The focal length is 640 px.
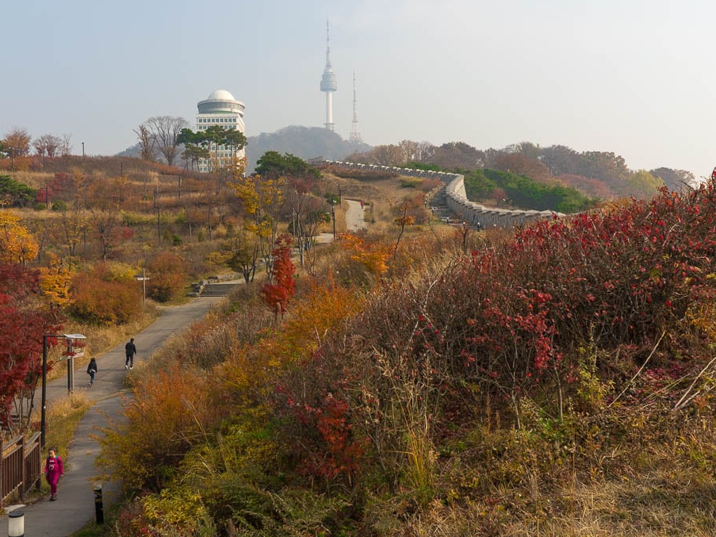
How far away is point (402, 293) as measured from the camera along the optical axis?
782 centimetres

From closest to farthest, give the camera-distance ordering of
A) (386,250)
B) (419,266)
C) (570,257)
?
(570,257), (419,266), (386,250)

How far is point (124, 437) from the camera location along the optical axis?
10702mm

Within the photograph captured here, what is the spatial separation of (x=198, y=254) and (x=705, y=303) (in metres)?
39.7

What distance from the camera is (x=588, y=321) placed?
264 inches

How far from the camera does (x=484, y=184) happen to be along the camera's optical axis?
214 feet

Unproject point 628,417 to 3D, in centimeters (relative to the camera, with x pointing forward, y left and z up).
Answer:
(555, -228, -126)

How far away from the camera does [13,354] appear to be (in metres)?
15.3

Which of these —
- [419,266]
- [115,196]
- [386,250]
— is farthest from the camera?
[115,196]

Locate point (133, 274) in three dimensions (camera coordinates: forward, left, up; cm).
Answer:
(3740, 1338, -33)

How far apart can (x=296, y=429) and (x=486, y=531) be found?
2247mm

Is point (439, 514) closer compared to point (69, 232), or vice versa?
point (439, 514)

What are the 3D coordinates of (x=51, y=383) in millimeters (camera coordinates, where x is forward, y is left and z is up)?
(24072, 11833, -4447)

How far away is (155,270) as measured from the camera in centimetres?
3852

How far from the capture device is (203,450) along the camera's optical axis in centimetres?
895

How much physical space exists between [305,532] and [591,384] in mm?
2784

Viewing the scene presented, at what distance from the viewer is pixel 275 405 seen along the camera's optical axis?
682 centimetres

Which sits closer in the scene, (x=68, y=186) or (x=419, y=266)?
(x=419, y=266)

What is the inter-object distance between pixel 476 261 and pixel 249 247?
1251 inches

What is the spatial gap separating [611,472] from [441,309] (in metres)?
2.41

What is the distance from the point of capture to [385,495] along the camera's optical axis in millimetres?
5530

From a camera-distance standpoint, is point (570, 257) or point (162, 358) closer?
point (570, 257)

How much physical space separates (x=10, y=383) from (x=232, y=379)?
7899 millimetres
